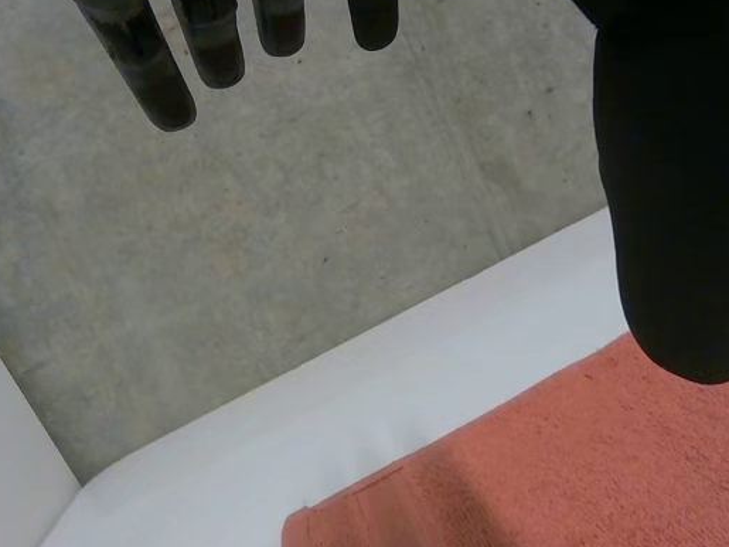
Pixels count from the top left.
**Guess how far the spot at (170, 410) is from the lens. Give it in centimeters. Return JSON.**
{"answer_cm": 65.7}

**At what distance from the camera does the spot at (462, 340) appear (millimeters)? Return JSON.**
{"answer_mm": 502}

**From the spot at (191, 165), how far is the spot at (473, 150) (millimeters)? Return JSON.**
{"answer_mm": 331}

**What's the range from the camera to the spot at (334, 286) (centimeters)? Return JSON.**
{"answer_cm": 66.8}

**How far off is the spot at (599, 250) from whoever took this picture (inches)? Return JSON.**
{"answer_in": 22.0}

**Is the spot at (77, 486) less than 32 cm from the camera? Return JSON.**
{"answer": false}

